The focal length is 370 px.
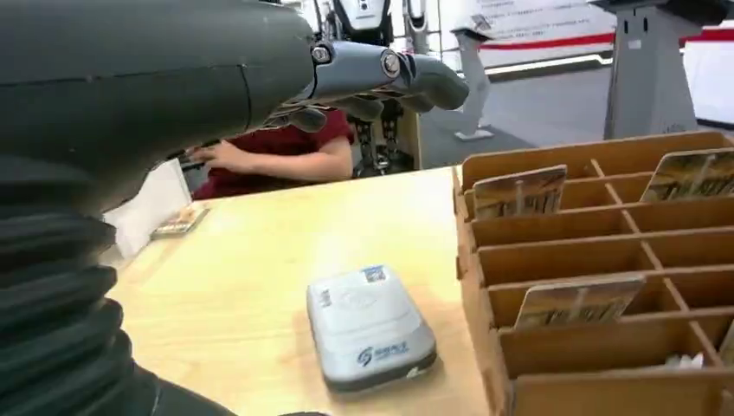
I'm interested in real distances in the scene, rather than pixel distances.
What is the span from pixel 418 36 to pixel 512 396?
2.353m

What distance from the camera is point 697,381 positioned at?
0.176m

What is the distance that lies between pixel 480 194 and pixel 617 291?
90 mm

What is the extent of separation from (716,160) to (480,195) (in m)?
0.141

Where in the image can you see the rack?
(598,261)

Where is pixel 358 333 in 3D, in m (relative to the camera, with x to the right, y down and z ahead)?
(-0.011, 0.095, 0.287)

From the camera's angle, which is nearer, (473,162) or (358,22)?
(473,162)

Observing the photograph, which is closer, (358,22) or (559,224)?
(559,224)

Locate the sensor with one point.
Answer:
(370, 325)

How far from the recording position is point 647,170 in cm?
27.7

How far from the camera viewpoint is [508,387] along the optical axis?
0.603 ft

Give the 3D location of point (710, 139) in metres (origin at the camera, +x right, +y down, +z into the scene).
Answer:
(0.246, -0.051, 0.268)

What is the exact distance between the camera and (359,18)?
6.763 ft

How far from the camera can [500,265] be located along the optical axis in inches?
9.36

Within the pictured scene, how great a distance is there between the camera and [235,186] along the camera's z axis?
976 mm

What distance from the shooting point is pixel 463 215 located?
0.268 meters

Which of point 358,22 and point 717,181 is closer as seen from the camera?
point 717,181

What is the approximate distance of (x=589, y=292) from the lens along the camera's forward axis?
17.8cm

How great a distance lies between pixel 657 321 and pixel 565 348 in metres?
0.048
